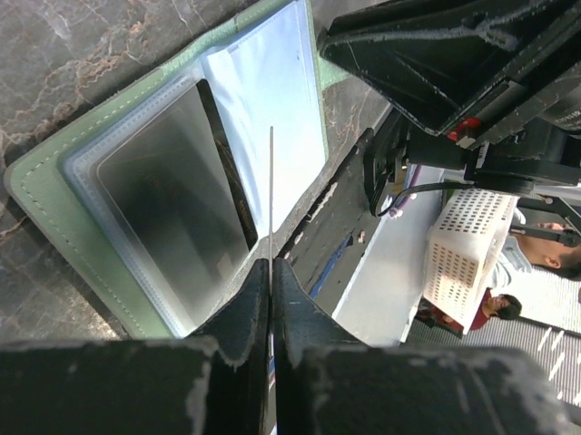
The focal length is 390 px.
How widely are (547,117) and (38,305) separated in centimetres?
23.5

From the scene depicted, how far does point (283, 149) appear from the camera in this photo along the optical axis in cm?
19.5

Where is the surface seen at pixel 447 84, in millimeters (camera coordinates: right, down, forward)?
(81, -69, 206)

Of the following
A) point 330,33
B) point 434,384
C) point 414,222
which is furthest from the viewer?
point 414,222

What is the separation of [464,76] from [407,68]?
28 mm

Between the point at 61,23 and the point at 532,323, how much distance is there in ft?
14.567

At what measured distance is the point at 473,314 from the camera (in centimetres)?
78.3

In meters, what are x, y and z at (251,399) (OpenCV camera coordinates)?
(-0.005, 0.024, 0.052)

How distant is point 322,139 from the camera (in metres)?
0.231

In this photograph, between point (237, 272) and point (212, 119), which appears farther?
point (237, 272)

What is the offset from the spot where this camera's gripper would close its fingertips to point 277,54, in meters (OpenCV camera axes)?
(0.001, -0.091, 0.023)

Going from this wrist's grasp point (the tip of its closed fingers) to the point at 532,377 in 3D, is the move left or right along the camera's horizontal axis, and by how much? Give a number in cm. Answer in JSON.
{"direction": "right", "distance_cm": 2.7}

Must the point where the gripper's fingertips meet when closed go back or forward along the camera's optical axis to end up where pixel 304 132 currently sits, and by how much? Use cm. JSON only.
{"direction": "forward", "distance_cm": 6.0}

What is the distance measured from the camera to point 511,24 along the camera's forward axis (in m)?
0.165

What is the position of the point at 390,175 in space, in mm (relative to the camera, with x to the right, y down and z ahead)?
(92, -39, 366)

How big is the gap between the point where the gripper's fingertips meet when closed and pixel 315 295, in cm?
15.1

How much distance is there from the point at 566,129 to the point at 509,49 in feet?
0.203

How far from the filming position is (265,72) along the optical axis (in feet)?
0.547

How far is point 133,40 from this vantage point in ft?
0.389

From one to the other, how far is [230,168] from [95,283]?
68 mm

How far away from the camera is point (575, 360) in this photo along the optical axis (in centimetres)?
368.4

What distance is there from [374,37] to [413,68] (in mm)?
26

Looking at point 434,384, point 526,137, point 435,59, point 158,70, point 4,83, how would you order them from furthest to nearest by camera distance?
1. point 526,137
2. point 435,59
3. point 158,70
4. point 4,83
5. point 434,384

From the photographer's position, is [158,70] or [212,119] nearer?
[158,70]

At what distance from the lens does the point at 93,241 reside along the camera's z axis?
11.3 cm

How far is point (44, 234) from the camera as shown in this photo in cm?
10.4

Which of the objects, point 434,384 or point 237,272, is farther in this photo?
point 237,272
